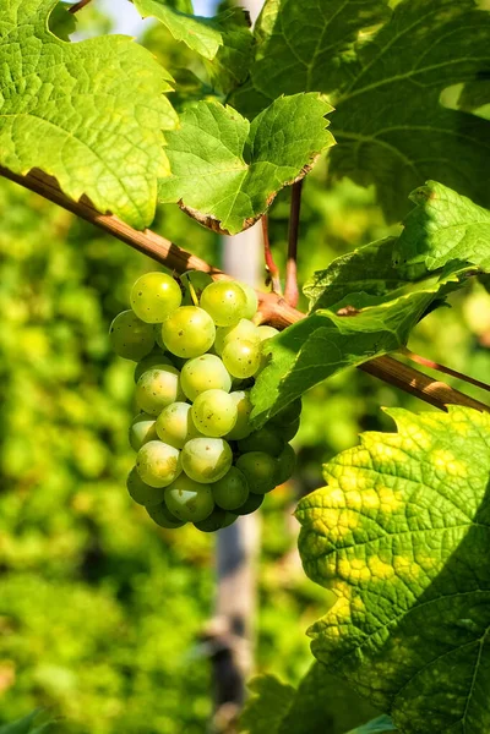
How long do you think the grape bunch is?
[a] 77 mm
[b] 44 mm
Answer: [a] 77 mm
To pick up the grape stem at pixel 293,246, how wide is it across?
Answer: 3 mm
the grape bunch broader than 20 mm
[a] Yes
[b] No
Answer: [a] Yes
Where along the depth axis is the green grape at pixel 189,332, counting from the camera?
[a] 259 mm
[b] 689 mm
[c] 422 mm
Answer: [c] 422 mm
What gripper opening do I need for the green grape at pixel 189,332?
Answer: 15 mm
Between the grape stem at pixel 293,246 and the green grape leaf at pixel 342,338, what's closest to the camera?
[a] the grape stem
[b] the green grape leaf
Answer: [b] the green grape leaf
